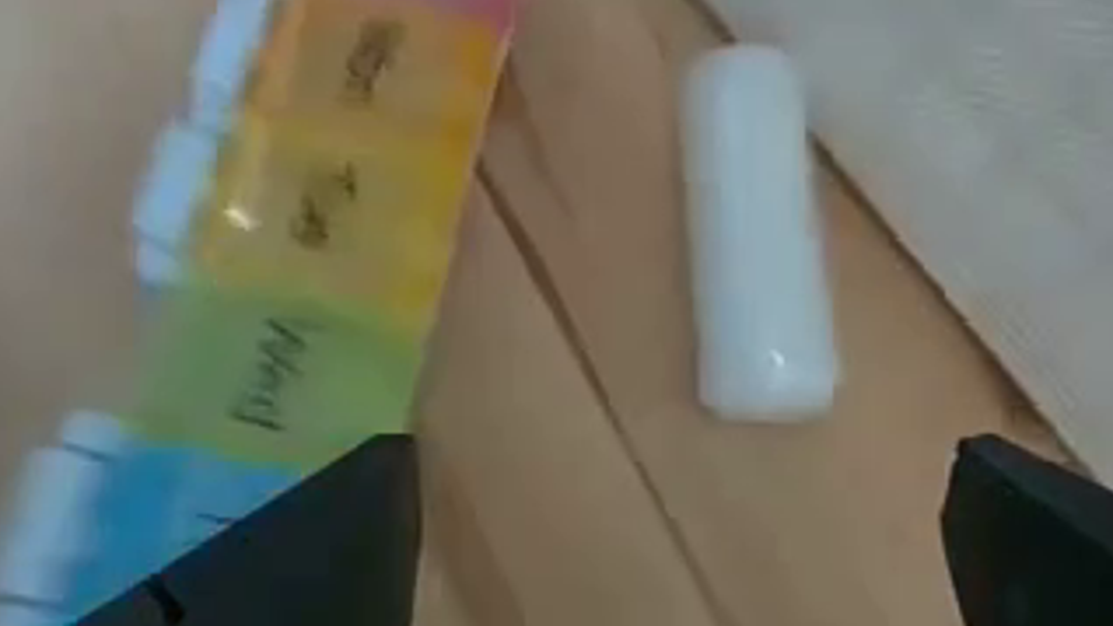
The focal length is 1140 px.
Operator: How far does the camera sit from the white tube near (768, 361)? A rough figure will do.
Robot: Approx. 22 cm.
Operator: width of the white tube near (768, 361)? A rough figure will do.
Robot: Approx. 3 cm.
